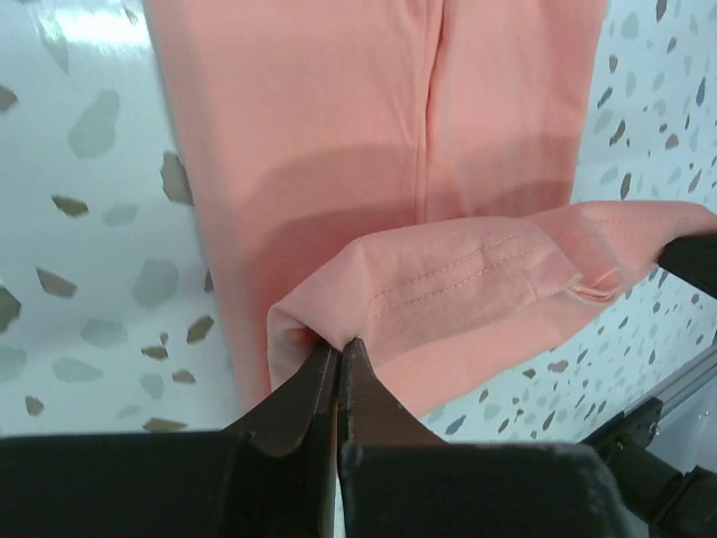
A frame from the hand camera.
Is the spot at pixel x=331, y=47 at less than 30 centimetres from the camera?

Yes

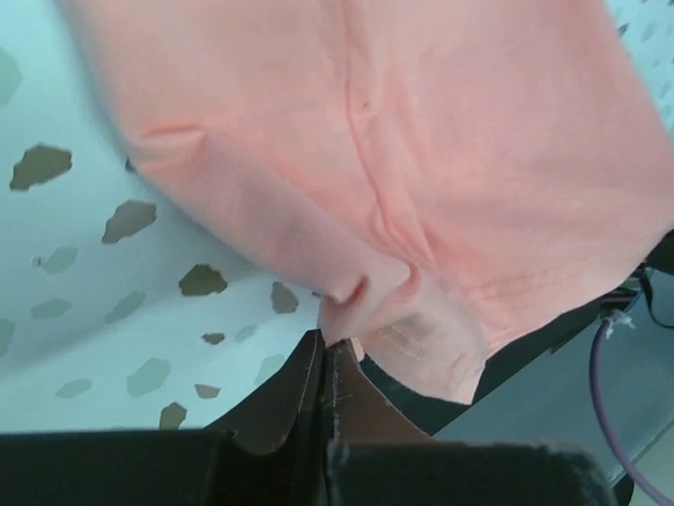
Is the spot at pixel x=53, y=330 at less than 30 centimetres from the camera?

Yes

